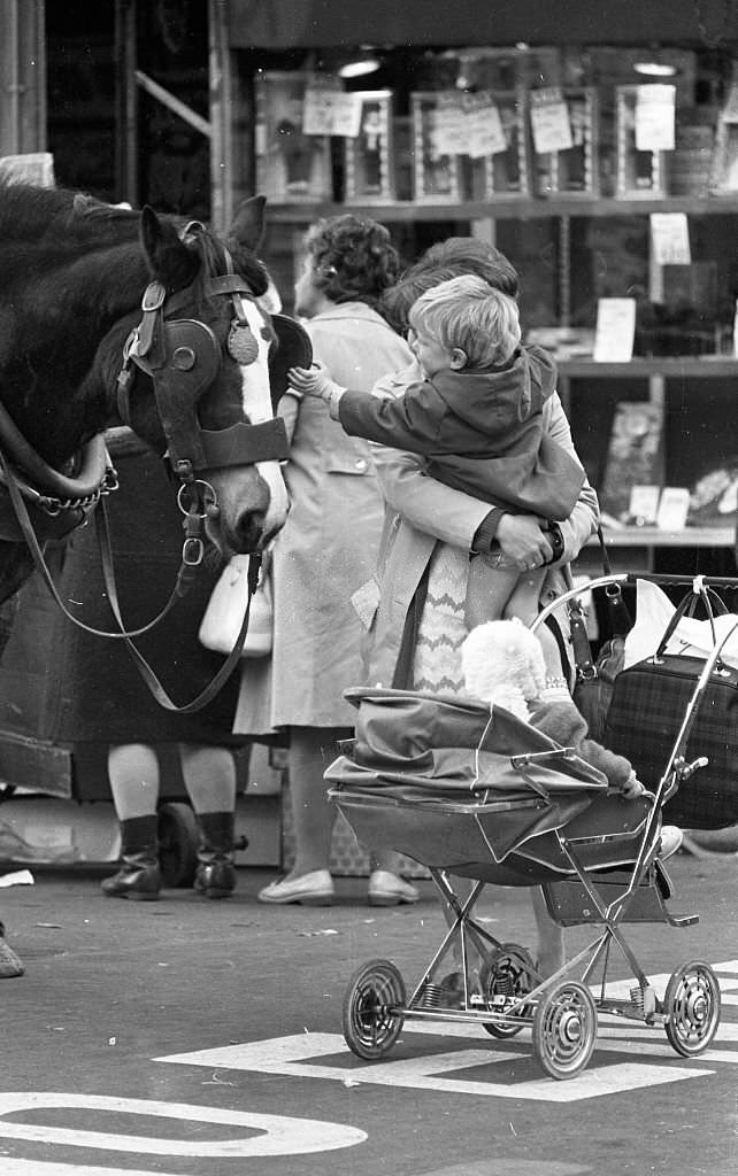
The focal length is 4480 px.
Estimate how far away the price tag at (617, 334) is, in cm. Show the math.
Edges: (618, 297), (612, 363)
Real span ≈ 27.7 cm
Span in pixels = √((618 − 612)² + (363 − 297)²) = 66 px
Depth = focal length × real span / span in pixels = 4480 × 27.7 / 66 = 1880.2 cm
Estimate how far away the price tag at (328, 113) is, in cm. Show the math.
Edges: (302, 113), (361, 113)
Real span ≈ 25.2 cm
Span in pixels = 361 − 302 = 59 px
Depth = focal length × real span / span in pixels = 4480 × 25.2 / 59 = 1913.5 cm
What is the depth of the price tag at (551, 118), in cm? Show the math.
Edges: (545, 89), (554, 154)
Real span ≈ 27.5 cm
Span in pixels = √((554 − 545)² + (154 − 89)²) = 66 px
Depth = focal length × real span / span in pixels = 4480 × 27.5 / 66 = 1866.7 cm
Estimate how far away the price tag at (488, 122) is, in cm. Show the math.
Edges: (481, 93), (488, 158)
Real span ≈ 27.3 cm
Span in pixels = √((488 − 481)² + (158 − 93)²) = 65 px
Depth = focal length × real span / span in pixels = 4480 × 27.3 / 65 = 1881.6 cm
